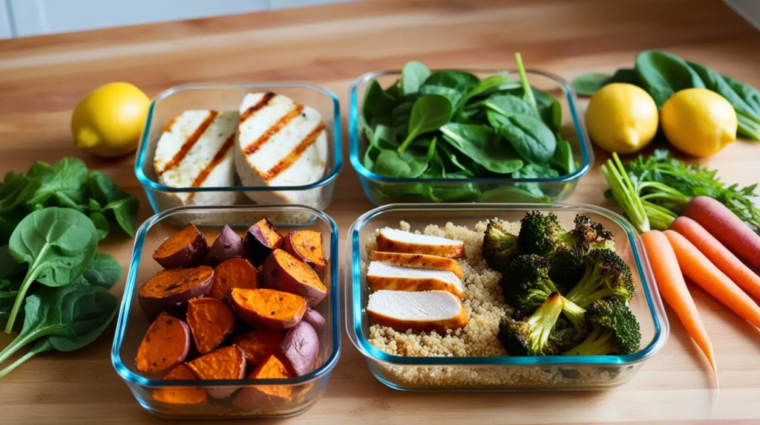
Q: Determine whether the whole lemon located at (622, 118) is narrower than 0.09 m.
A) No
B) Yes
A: B
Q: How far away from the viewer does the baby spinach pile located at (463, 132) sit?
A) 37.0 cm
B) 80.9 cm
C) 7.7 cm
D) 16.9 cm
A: B
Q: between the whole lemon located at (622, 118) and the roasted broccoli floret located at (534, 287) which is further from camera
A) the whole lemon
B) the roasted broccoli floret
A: A
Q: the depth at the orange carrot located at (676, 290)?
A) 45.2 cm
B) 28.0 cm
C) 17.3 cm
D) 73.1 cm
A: D
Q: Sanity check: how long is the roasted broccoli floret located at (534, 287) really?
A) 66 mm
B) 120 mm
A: A
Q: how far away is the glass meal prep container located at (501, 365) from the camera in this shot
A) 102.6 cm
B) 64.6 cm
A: B
